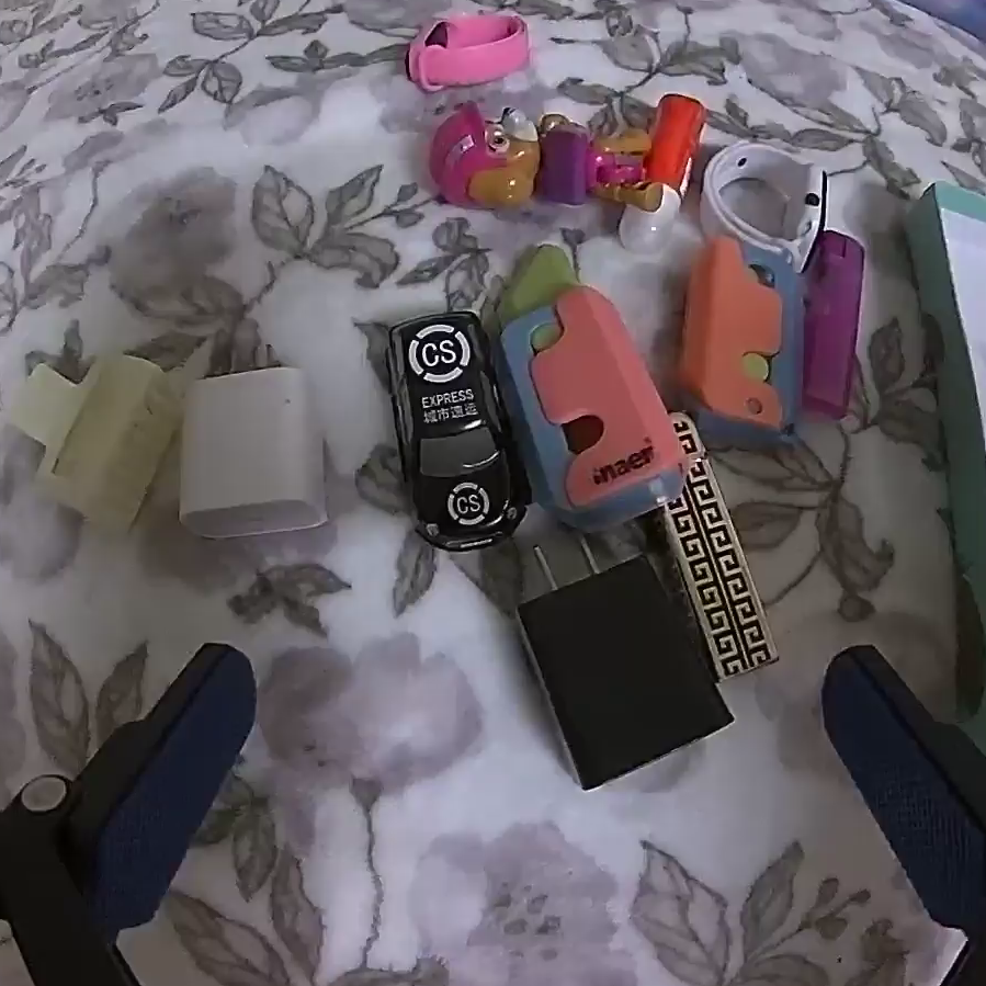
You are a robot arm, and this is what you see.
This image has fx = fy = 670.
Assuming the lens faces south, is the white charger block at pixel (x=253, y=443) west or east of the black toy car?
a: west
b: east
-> b
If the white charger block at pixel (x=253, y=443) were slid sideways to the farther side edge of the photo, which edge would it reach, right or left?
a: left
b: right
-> b
